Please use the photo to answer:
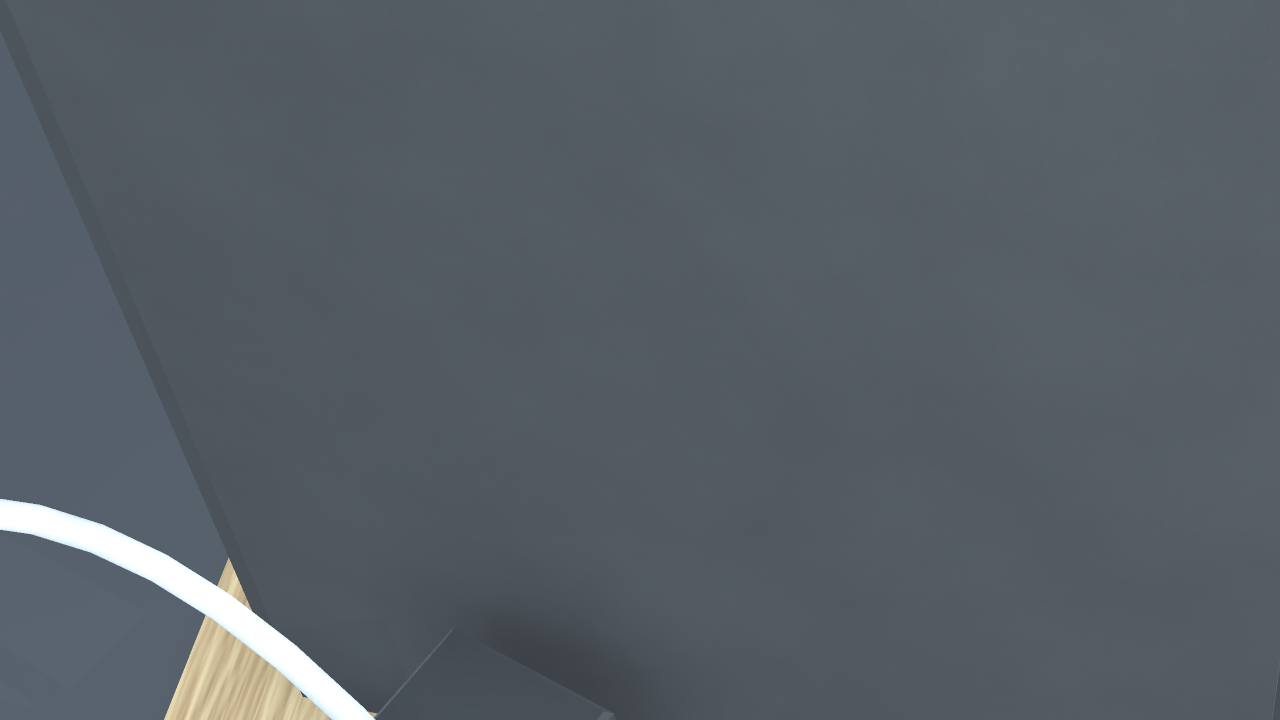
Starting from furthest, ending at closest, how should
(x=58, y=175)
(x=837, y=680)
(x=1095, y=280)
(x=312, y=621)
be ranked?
1. (x=58, y=175)
2. (x=312, y=621)
3. (x=837, y=680)
4. (x=1095, y=280)

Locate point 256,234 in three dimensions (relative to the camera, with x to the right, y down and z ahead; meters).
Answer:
(-0.099, -0.032, 0.561)

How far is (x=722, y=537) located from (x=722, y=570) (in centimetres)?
1.5

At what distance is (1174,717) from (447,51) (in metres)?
0.267

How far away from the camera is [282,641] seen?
2.040ft

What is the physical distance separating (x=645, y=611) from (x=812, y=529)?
0.251ft

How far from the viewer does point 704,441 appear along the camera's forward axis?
1.845 ft

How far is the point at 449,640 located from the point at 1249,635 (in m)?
0.235

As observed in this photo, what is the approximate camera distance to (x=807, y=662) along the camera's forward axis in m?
0.622

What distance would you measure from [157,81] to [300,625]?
0.233m

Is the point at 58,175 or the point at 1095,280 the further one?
the point at 58,175

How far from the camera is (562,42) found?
0.475m

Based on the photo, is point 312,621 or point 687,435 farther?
point 312,621

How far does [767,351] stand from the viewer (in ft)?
1.733

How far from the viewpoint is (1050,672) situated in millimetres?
587

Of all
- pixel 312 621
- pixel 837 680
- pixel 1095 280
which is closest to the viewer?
pixel 1095 280

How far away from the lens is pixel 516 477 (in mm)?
602

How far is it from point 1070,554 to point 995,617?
3.8cm

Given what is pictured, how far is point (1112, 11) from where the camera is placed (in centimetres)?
42.1

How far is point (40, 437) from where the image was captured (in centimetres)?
84.2

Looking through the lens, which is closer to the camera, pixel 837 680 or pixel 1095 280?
pixel 1095 280

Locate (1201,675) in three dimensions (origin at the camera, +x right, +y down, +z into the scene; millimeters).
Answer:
(146, 82, 565)

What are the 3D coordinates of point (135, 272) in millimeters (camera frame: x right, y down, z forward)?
(-137, -24, 591)
